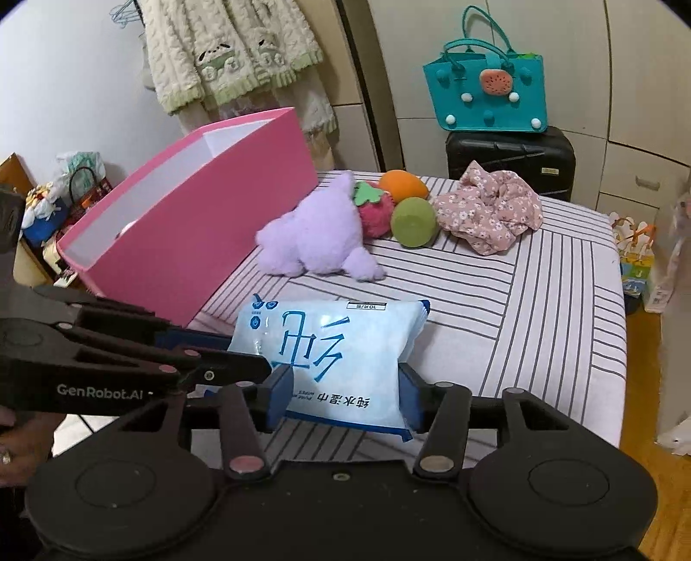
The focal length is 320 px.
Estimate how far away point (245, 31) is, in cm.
71.8
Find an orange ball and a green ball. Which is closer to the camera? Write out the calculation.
Orange ball: at (404, 184), depth ~ 29.9 cm
Green ball: at (414, 222), depth ~ 26.0 cm
Depths: 26.0 < 29.9
Closer to the camera: green ball
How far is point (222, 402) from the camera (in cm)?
8.5
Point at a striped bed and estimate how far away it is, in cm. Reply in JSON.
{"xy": [539, 302], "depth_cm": 20.7}
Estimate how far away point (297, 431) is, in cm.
19.1
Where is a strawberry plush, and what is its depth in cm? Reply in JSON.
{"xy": [373, 212], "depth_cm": 27.4}
